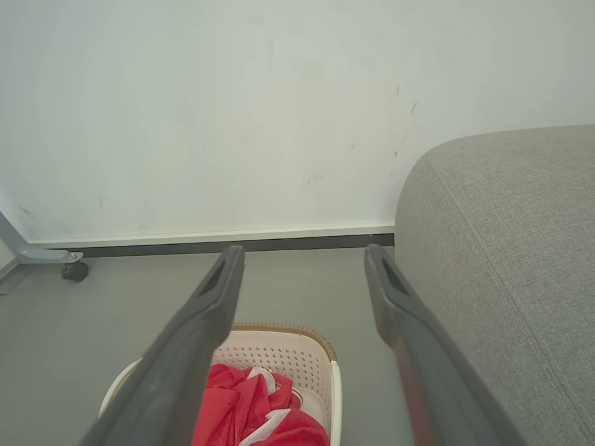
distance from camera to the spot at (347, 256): 737 millimetres
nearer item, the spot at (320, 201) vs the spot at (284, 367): the spot at (284, 367)
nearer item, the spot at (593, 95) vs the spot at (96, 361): the spot at (593, 95)
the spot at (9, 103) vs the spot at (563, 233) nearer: the spot at (563, 233)
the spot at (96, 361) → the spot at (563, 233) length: 783 millimetres
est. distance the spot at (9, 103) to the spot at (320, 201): 712 millimetres
